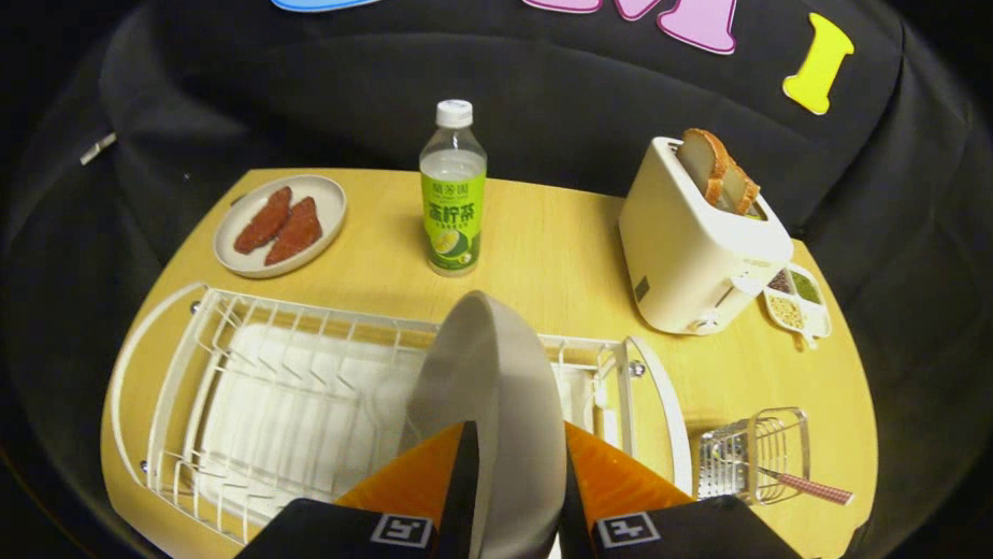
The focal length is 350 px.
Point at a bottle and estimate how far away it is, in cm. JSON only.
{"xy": [454, 190], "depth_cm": 28.9}
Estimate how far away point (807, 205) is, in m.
0.644
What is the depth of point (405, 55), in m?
0.382
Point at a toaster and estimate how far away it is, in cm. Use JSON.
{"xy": [698, 238], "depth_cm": 27.9}
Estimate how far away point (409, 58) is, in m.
0.389
